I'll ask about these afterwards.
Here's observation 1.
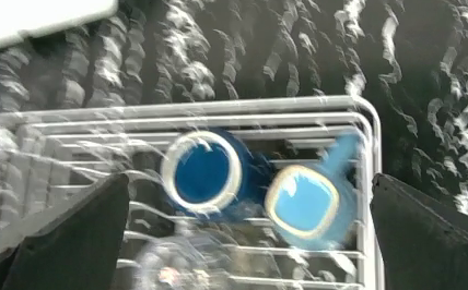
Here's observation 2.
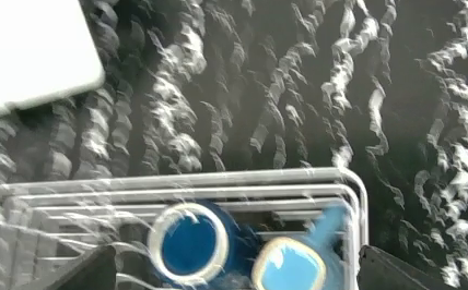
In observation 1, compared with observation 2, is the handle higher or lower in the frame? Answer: higher
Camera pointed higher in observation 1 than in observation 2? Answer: no
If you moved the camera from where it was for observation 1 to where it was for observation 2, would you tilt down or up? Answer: up
